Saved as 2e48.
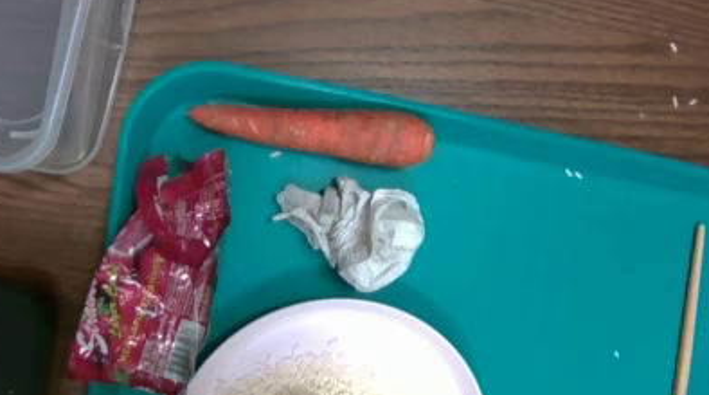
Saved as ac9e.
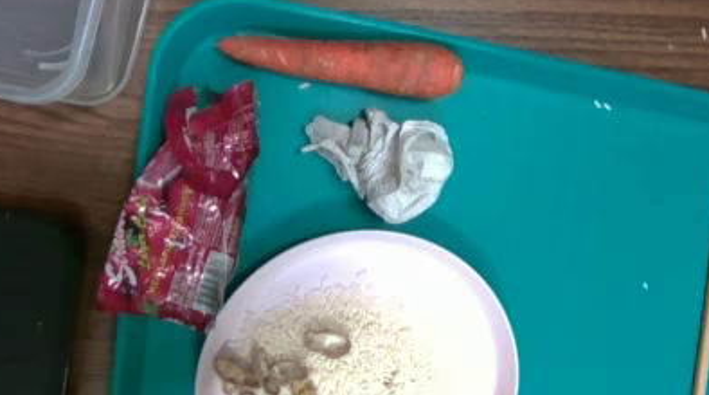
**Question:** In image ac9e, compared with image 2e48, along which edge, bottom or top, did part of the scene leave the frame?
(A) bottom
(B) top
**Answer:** (B)

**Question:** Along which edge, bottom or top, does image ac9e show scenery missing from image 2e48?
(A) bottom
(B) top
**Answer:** (A)

